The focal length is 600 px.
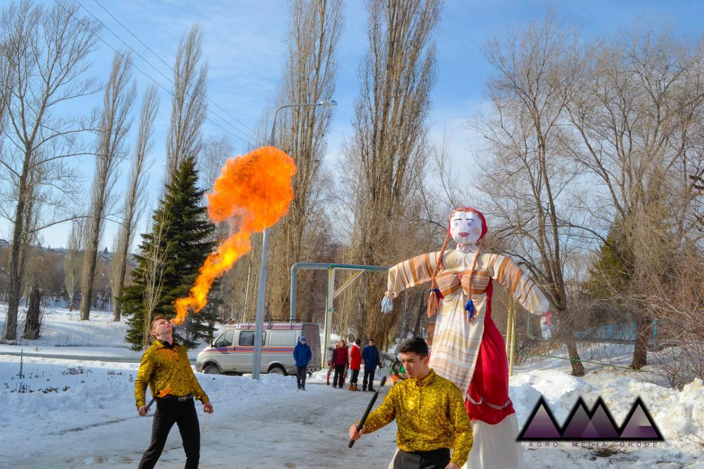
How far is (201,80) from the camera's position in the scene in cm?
3888

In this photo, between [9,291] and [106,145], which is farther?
[106,145]

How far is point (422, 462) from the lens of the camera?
4.03 meters

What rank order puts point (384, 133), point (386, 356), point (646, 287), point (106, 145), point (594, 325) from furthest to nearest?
point (106, 145)
point (384, 133)
point (386, 356)
point (594, 325)
point (646, 287)

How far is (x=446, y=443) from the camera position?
406 centimetres

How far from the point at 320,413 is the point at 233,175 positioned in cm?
596

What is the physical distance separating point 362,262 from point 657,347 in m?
16.9

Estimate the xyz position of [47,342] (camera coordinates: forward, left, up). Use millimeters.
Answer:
(34531, 17472, -6172)

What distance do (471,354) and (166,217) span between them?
2380 centimetres

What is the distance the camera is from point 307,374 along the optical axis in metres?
22.2

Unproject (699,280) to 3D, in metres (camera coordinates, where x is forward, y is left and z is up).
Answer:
(10.97, -6.33, -0.84)

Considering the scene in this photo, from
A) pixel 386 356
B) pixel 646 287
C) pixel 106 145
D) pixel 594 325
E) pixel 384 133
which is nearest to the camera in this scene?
pixel 646 287

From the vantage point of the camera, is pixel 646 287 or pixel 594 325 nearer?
pixel 646 287

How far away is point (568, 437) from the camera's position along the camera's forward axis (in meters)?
8.50

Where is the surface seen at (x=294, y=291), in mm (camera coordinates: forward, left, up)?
(23484, 2253, -2207)

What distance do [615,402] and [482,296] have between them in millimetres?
4404

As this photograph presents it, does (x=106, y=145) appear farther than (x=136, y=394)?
Yes

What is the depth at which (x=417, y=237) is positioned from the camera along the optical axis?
24.7 m

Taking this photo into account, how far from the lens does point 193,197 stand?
30.0 metres

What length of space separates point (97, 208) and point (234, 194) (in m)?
34.4

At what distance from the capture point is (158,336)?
635cm

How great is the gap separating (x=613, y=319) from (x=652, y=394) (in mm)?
10736

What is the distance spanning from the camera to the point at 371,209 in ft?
91.0
